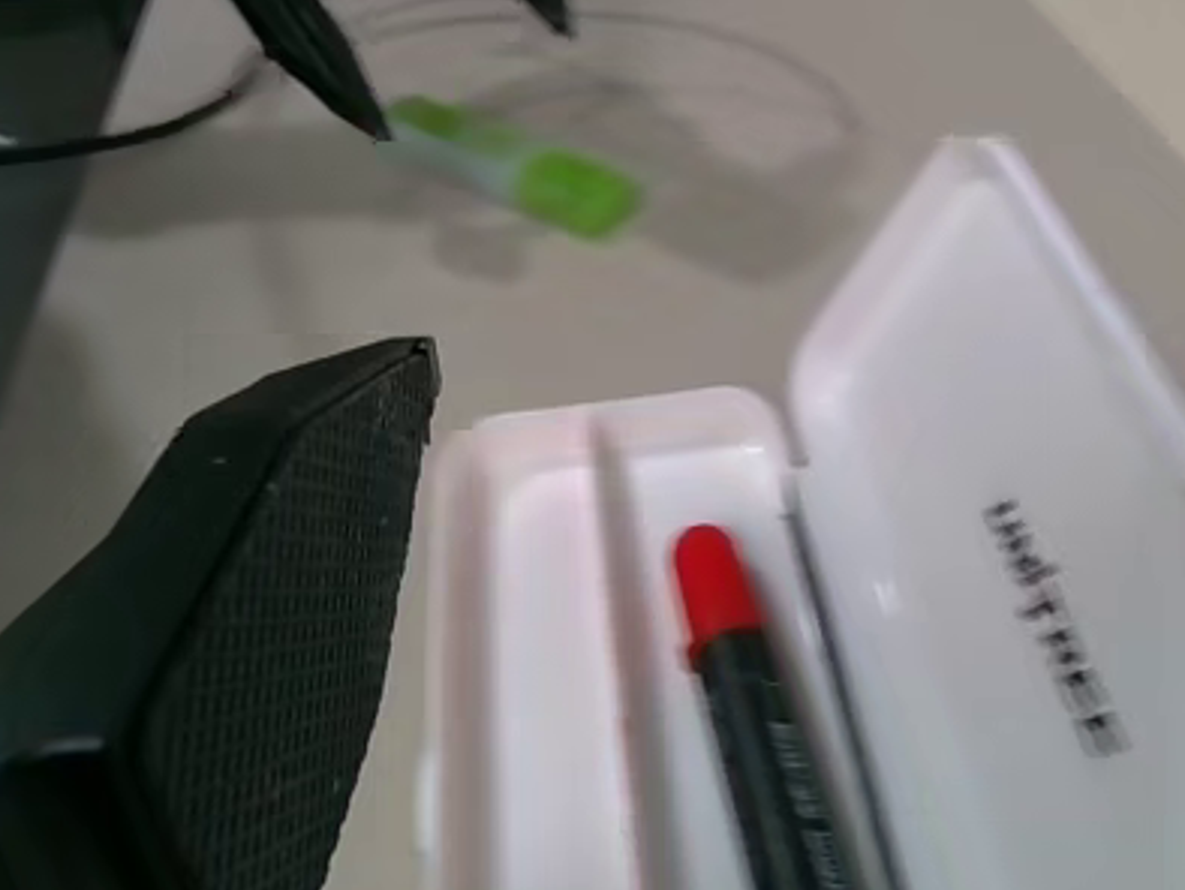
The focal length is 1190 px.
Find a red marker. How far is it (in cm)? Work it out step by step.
Location: (792, 843)
Edges: (728, 784), (814, 757)
Size in pixels = sqrt((814 - 728)^2 + (784 - 757)^2) = 90 px
Actual size ≈ 1.7 cm
Distance from the camera = focal length * actual size / size in pixels = 1190 * 1.7 / 90 = 22.5 cm
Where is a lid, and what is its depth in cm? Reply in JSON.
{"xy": [1132, 804], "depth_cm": 18.4}
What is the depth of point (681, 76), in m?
0.47
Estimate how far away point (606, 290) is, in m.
0.36
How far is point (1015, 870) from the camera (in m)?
0.20
